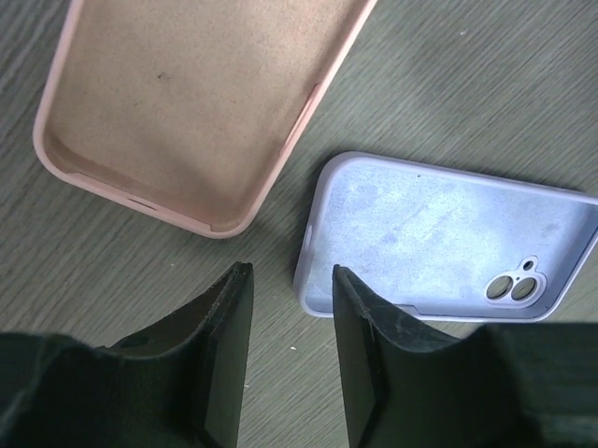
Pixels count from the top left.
### Estimate the camera's range to the cutout at (512,287).
(a) 0.394 m
(b) 0.202 m
(b)

### Tell me: the lilac case at (439,238) or the spot at pixel (338,72), which is nearer the camera?
(a) the lilac case at (439,238)
(b) the spot at pixel (338,72)
(b)

### Can you tell me whether the spot at pixel (172,200) or the spot at pixel (293,329) is closer to the camera?
(a) the spot at pixel (293,329)
(b) the spot at pixel (172,200)
(b)

